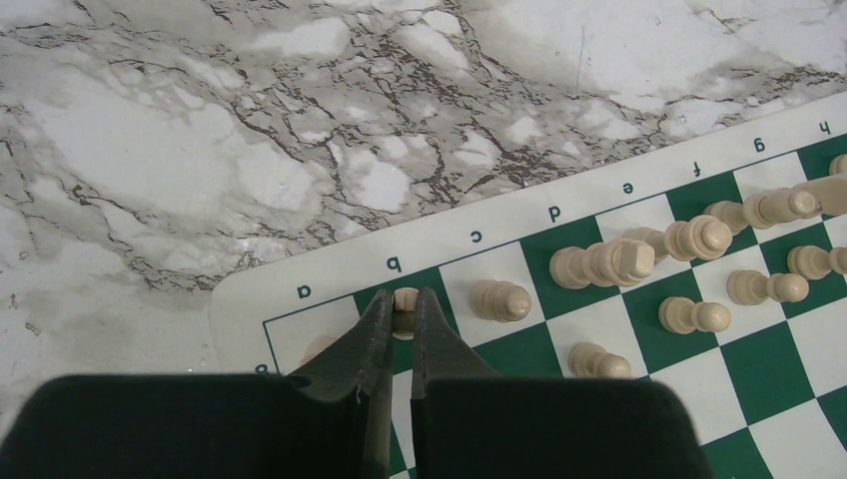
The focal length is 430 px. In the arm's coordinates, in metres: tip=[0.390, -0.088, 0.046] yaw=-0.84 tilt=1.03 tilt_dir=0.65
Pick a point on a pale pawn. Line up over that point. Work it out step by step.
Pale pawn: at (686, 316)
Where the gripper would land: (400, 301)
Error right in the image ≈ 0.118 m
Error up in the image ≈ -0.008 m
Image right, in the arm's axes = (cos(yaw), sin(yaw)) = (cos(-0.84), sin(-0.84)) = (0.667, -0.745)
Image up, in the arm's axes = (-sin(yaw), cos(yaw)) = (0.745, 0.667)
Move = error right × image right + error up × image up = 0.118 × (0.667, -0.745) + (-0.008) × (0.745, 0.667) = (0.073, -0.093) m
Goal = tip + move = (0.390, -0.088) + (0.073, -0.093) = (0.463, -0.181) m
Distance to move = √(0.073² + (-0.093)²) = 0.118 m
Lined up before the move (within 0.02 m)? 0.118 ≥ 0.02, so no
